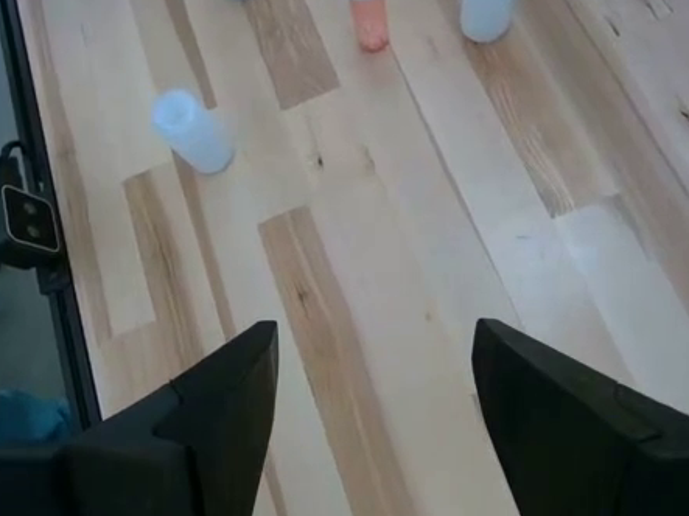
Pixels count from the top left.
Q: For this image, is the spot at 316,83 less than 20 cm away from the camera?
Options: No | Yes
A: No
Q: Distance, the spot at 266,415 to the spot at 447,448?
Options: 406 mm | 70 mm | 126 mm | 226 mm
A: 226 mm
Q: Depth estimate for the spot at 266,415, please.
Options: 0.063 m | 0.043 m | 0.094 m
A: 0.094 m
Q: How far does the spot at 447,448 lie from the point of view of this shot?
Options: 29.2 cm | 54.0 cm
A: 29.2 cm
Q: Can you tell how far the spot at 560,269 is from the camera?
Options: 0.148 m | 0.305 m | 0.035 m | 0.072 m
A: 0.305 m
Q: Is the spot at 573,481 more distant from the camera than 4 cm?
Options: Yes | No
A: Yes
